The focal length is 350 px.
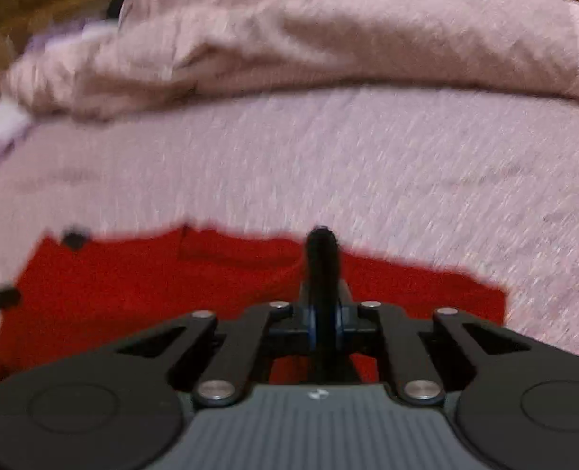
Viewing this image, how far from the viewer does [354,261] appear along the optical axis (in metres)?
0.287

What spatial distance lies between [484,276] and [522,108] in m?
0.406

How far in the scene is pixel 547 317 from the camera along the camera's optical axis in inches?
8.71

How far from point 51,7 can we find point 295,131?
1.497 m

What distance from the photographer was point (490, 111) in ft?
1.574

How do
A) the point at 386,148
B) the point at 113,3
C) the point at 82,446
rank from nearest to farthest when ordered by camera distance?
1. the point at 82,446
2. the point at 386,148
3. the point at 113,3

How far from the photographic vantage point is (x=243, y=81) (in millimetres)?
608

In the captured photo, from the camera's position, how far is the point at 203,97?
0.660 m

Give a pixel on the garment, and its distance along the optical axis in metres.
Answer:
(259, 270), 0.304 metres

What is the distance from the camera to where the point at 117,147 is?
21.70 inches

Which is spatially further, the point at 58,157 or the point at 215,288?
the point at 58,157

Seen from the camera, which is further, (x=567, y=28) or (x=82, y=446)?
(x=567, y=28)

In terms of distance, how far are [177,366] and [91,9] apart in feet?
6.168

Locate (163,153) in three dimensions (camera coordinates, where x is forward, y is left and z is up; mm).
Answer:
(511, 197, 123)

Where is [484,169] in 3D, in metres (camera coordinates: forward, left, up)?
(0.375, -0.236, 0.076)

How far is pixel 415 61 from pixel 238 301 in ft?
1.663

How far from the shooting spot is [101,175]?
487mm

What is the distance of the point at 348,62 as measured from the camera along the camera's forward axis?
567 mm
